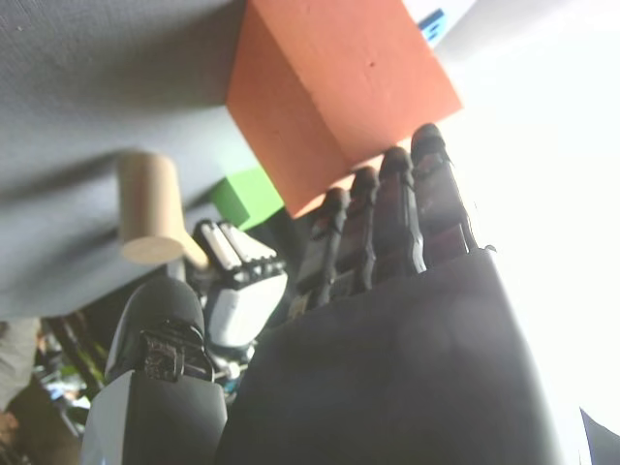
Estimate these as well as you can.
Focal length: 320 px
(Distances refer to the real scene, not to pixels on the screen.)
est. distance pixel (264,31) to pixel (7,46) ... 4.2 inches.
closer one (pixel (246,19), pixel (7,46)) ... Pixel (7,46).
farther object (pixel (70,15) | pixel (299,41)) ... Pixel (299,41).
